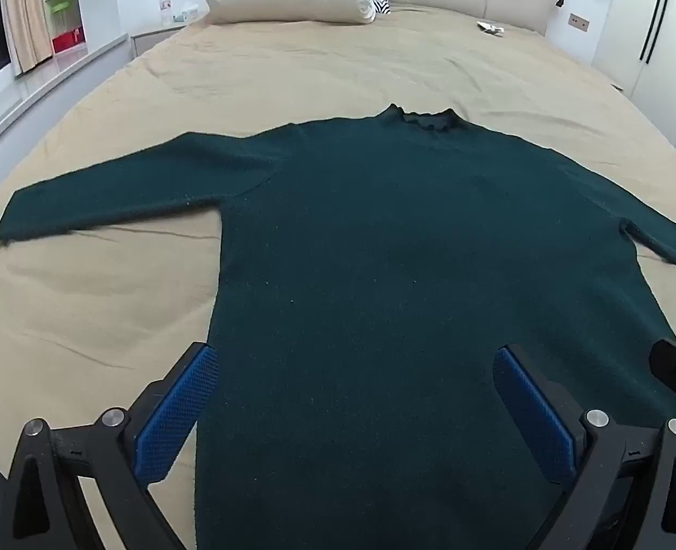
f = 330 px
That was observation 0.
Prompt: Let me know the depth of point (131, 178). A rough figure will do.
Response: 40cm

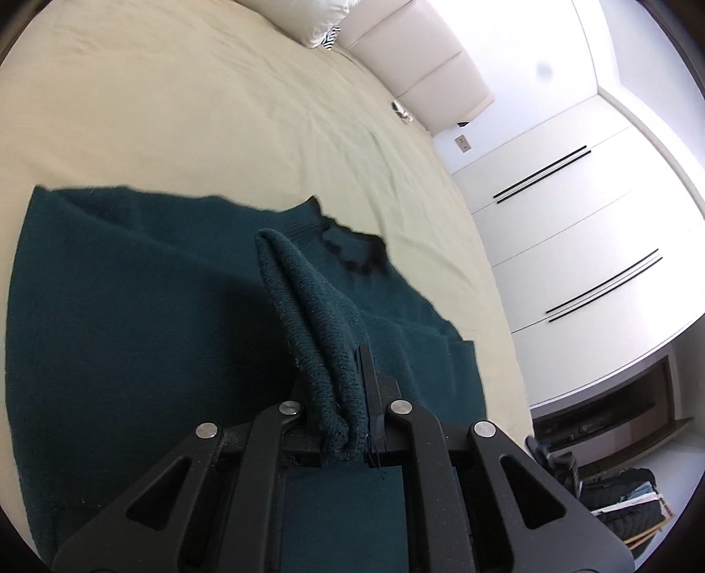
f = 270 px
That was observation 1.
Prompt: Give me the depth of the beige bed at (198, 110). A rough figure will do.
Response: 19cm

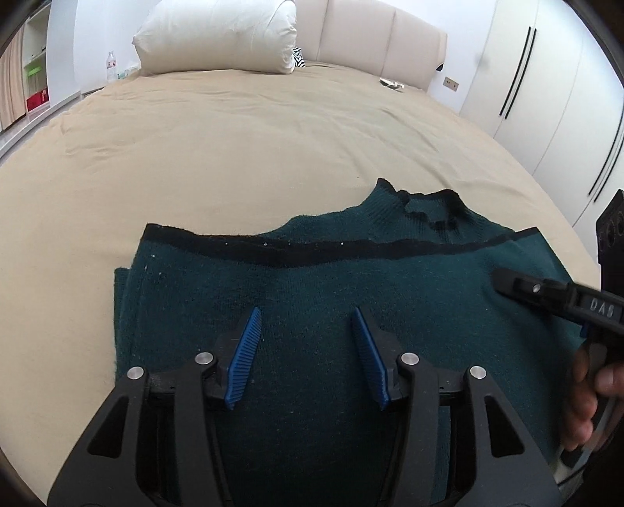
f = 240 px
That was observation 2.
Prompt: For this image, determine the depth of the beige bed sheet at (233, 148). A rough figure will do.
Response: 23cm

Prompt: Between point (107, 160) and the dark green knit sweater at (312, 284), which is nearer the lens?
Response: the dark green knit sweater at (312, 284)

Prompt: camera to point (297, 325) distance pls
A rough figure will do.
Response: 12cm

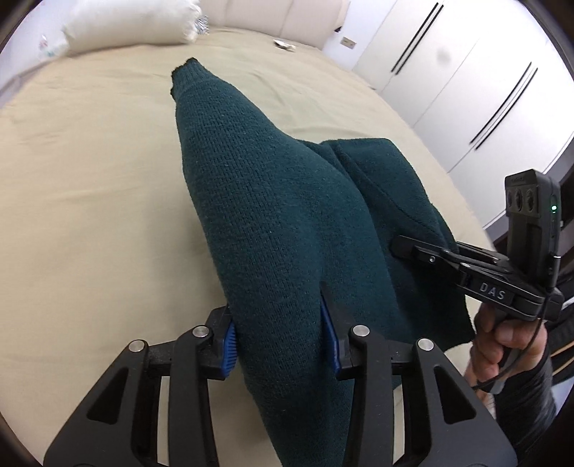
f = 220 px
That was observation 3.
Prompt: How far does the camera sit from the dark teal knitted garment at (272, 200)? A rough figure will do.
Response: 9cm

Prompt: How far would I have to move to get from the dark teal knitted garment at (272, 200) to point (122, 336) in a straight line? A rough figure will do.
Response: 18cm

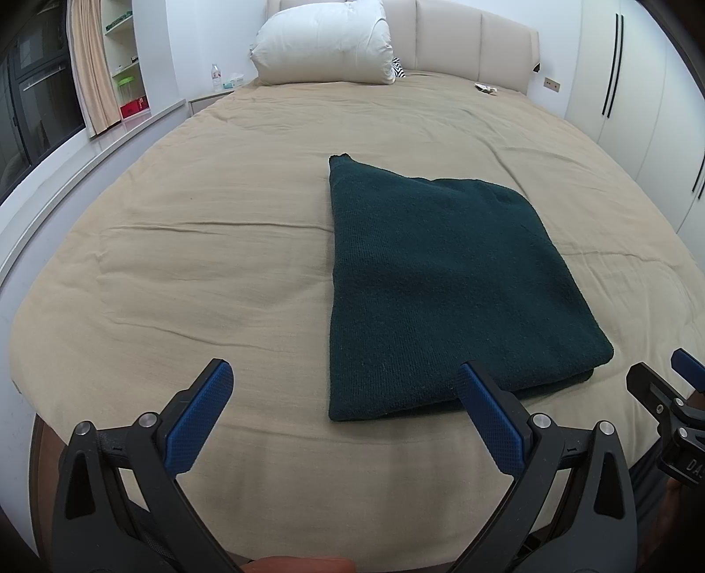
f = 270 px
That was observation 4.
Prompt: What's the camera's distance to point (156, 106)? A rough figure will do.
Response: 115cm

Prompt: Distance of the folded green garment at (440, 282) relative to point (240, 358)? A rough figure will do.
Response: 14cm

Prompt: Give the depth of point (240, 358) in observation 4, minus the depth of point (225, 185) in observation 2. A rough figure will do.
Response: -4cm

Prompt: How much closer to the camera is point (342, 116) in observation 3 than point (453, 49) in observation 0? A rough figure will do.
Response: 27cm

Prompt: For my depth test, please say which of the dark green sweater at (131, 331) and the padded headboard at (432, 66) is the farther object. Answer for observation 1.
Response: the padded headboard

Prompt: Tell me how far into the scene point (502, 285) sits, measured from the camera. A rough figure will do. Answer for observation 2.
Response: 15cm

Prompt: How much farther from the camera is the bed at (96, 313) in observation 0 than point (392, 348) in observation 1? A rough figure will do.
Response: 5cm

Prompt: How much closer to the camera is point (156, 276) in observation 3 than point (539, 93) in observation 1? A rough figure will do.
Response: 114cm

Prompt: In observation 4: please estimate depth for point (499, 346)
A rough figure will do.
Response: 15cm

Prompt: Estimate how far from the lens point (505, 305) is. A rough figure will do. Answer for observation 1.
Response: 159cm

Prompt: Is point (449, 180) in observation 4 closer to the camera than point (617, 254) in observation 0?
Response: yes

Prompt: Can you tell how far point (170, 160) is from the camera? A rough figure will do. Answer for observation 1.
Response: 16cm

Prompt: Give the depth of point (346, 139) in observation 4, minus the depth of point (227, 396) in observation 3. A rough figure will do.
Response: 22cm

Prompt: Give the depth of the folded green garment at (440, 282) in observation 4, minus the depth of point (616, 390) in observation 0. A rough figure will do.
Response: -4cm

